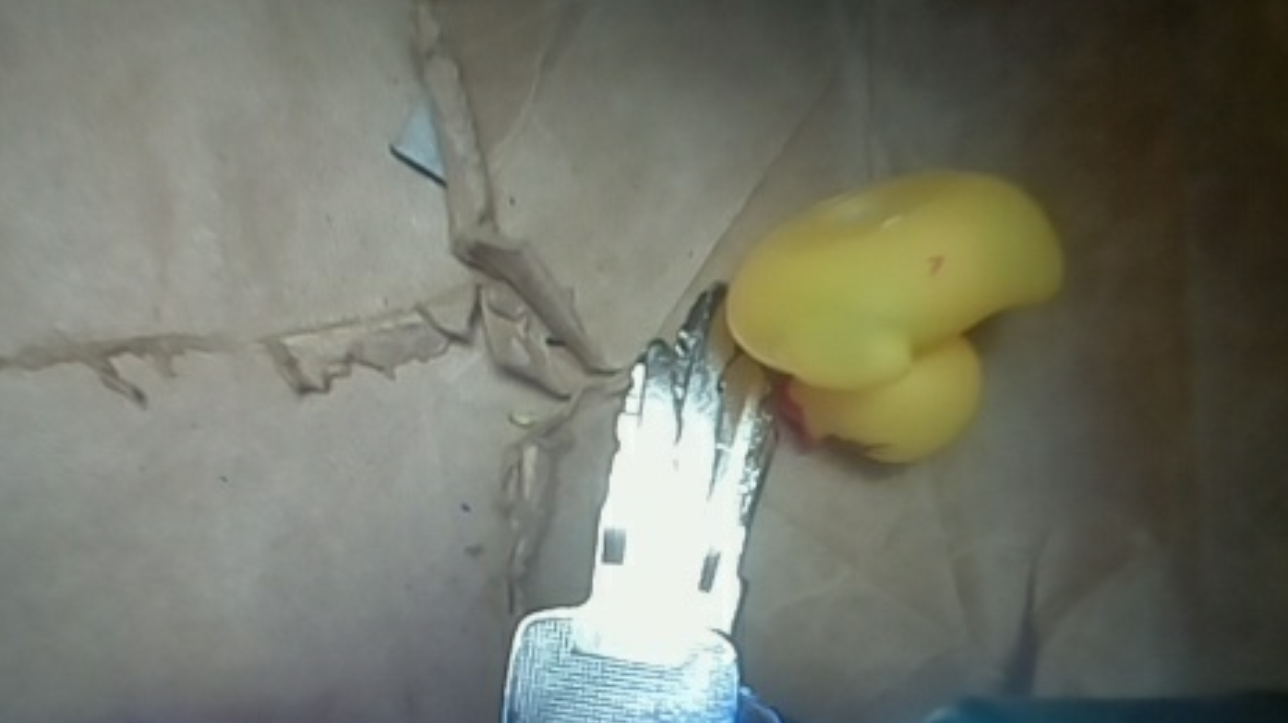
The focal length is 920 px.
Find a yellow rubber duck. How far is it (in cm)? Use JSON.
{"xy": [860, 295], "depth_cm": 8.8}
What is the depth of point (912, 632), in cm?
11.3
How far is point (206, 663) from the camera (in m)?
0.10
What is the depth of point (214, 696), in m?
0.10
